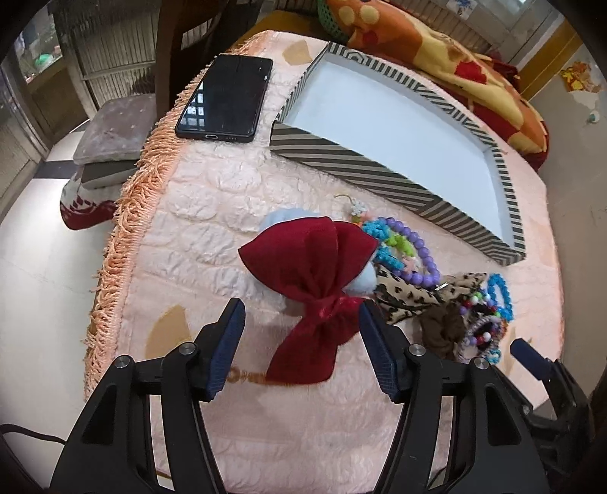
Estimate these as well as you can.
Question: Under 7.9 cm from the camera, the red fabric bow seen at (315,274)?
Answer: no

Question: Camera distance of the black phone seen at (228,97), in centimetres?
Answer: Estimated at 19 cm.

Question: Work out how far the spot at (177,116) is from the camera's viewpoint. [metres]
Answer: 0.18 m or so.

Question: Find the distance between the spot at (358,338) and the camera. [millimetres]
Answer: 158 mm from the camera.

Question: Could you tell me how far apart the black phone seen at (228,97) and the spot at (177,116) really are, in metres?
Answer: It's about 0.05 m.

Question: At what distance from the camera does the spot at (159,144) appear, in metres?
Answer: That's 0.17 m.

